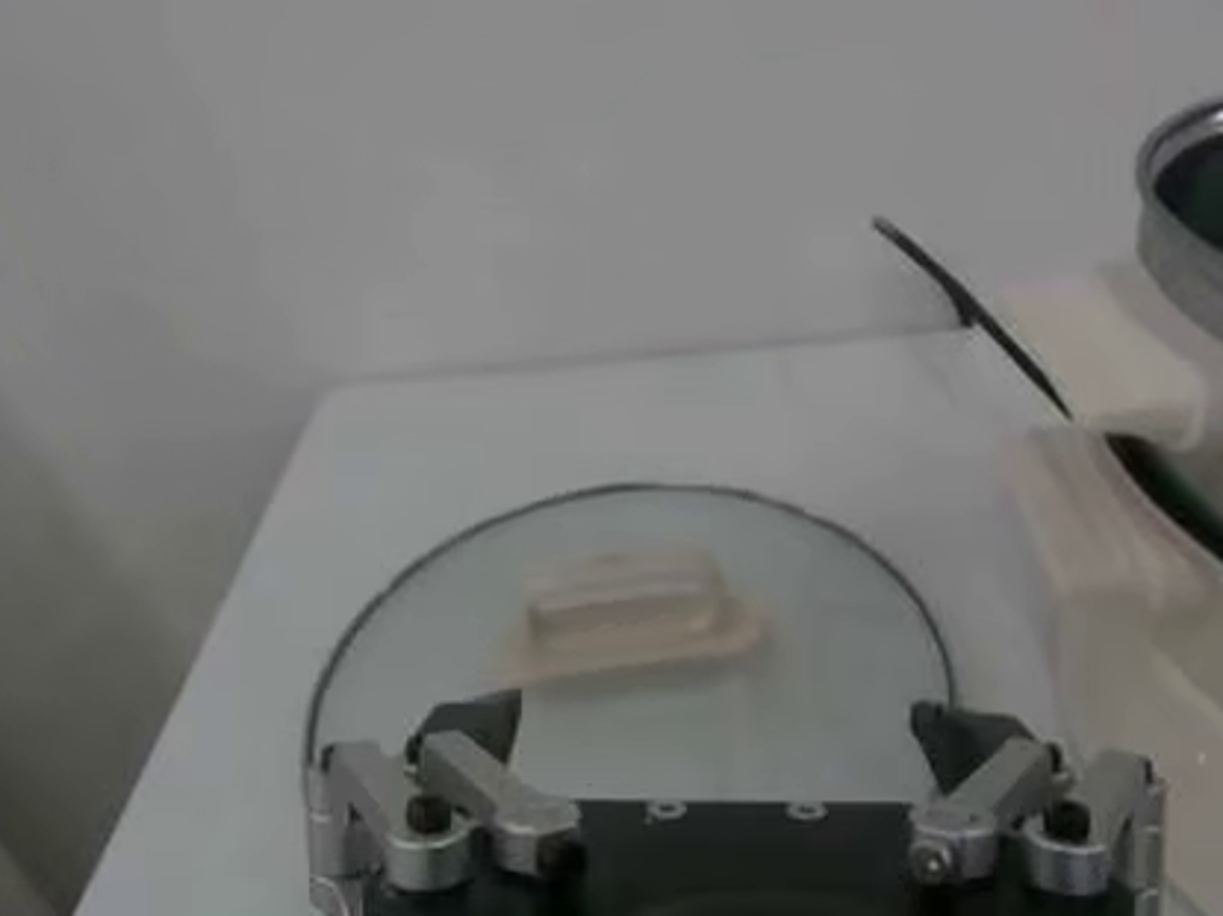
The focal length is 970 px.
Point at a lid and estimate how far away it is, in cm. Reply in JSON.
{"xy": [726, 720], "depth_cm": 40.6}
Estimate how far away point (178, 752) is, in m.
0.420
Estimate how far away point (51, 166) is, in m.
0.571
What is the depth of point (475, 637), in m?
0.454
